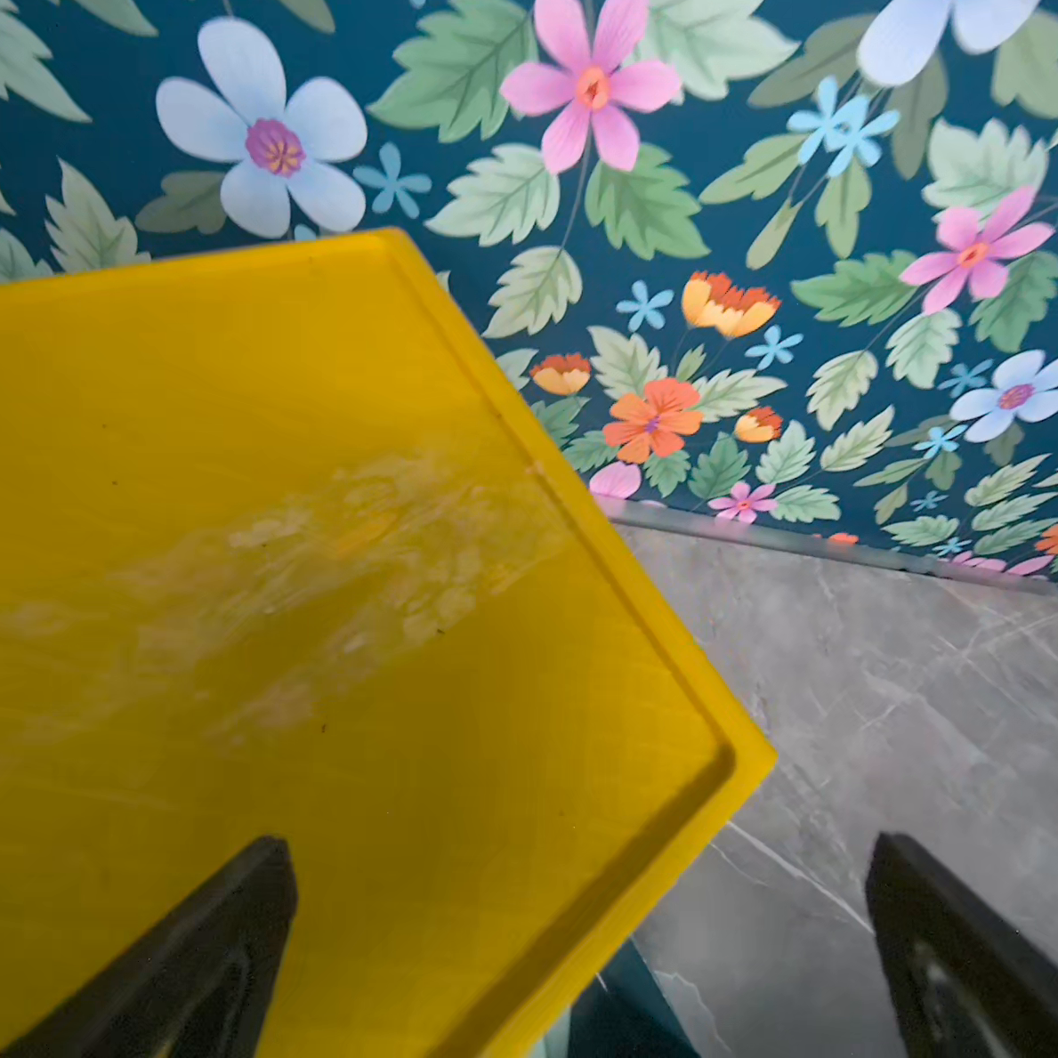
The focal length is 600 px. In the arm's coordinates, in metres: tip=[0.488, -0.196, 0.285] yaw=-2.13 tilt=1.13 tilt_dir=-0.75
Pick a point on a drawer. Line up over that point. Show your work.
Drawer: pixel (44, 434)
Spot straight below the gripper: (516, 896)
Offset right in the picture ~ -0.123 m
Offset up in the picture ~ 0.085 m
Picture right, in the arm's axes = (cos(yaw), sin(yaw)) = (cos(-2.13), sin(-2.13)) = (-0.531, -0.848)
Picture up, in the arm's axes = (-sin(yaw), cos(yaw)) = (0.848, -0.531)
Move = offset right * picture right + offset up * picture up = -0.123 * (-0.531, -0.848) + 0.085 * (0.848, -0.531) = (0.137, 0.059) m
Target = tip + move = (0.488, -0.196) + (0.137, 0.059) = (0.625, -0.137) m
Length of the move = sqrt(0.137**2 + 0.059**2) = 0.149 m
Lined up before the move (within 0.02 m)? 0.149 >= 0.02, so no
